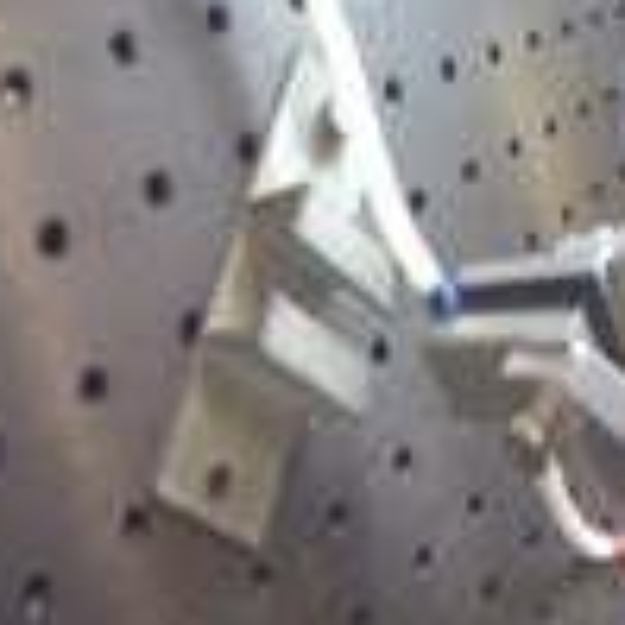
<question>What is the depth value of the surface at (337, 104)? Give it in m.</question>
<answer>The camera is 0.156 meters from the surface at (337, 104).</answer>
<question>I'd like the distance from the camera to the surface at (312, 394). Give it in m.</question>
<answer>0.134 meters.</answer>
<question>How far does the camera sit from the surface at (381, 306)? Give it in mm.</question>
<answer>Roughly 136 millimeters from the viewpoint.</answer>
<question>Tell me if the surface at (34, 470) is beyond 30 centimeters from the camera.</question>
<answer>no</answer>
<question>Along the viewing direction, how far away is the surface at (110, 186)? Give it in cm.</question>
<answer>Around 13.1 centimeters.</answer>
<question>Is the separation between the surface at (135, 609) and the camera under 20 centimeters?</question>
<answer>yes</answer>
